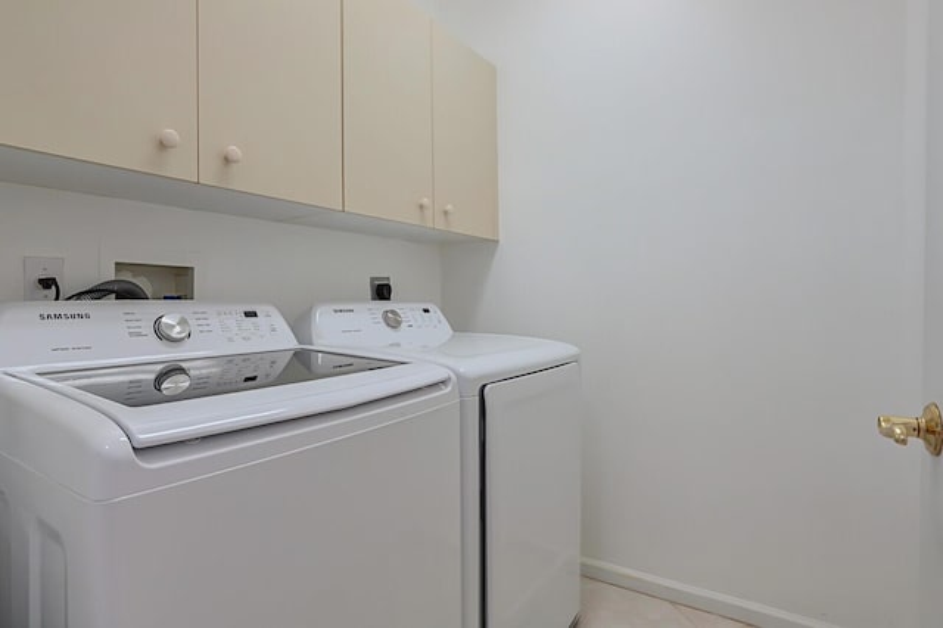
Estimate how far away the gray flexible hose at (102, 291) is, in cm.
119.1
